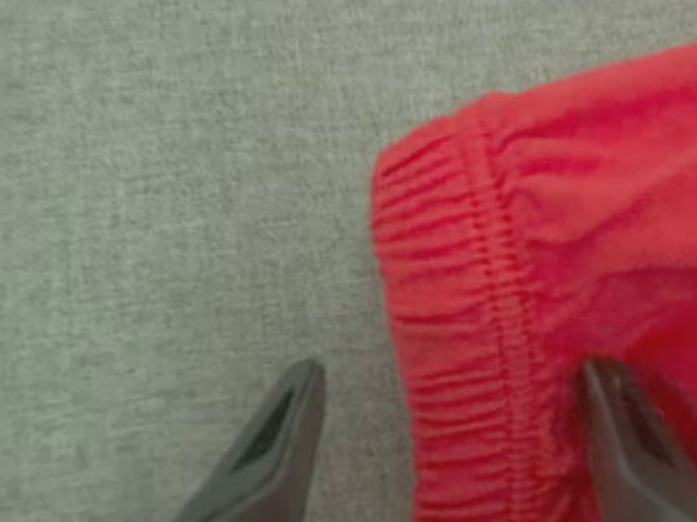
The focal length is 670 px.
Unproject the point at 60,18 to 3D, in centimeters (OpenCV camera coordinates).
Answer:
(-5.3, -4.5, 13.7)

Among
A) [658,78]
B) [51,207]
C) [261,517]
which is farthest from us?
[51,207]

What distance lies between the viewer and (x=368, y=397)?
0.357 feet

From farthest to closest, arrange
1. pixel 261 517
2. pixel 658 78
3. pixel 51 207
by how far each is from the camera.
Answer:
pixel 51 207, pixel 658 78, pixel 261 517

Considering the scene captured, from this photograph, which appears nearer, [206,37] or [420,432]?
[420,432]

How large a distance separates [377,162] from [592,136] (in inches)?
1.38

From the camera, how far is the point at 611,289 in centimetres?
9.2

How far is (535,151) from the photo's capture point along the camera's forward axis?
0.334 ft

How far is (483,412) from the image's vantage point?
97mm

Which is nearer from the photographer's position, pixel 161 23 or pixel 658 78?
pixel 658 78

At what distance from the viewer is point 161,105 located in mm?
129

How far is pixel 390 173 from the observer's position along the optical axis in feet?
0.365

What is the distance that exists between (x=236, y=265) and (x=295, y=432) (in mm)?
38

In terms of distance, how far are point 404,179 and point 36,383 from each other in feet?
0.225

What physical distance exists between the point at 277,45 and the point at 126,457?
79mm

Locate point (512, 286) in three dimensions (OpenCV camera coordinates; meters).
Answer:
(0.025, 0.004, 0.097)

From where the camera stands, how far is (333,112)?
5.01 inches

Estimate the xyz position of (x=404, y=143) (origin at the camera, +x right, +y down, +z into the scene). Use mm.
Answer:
(10, -19, 112)

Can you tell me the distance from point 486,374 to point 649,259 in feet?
0.095

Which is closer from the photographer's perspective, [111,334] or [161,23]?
[111,334]

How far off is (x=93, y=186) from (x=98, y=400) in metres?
0.038

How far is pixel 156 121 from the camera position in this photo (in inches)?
5.04

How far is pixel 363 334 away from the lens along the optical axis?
0.368 ft
